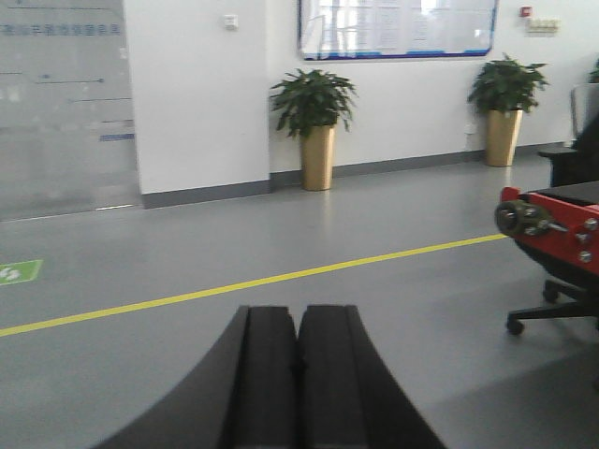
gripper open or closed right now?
It looks closed, with the two dark fingers right next to each other.
Hey, which is nearer the camera, the spot at pixel (x=153, y=91) or the spot at pixel (x=261, y=415)?
The spot at pixel (x=261, y=415)
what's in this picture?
A wide indoor space with a shiny grey floor, white walls, tall potted plants, a floor line, and a red object by a wheeled chair base on the right, with dark gripper fingers in the foreground.
In terms of depth, which comes first from the camera: the spot at pixel (x=21, y=409) or the potted plant at (x=314, y=121)?
The spot at pixel (x=21, y=409)
Tell me how far into the scene the spot at pixel (x=215, y=50) sits, measured from the camera.
~3.42 m
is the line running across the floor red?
no, it's yellow
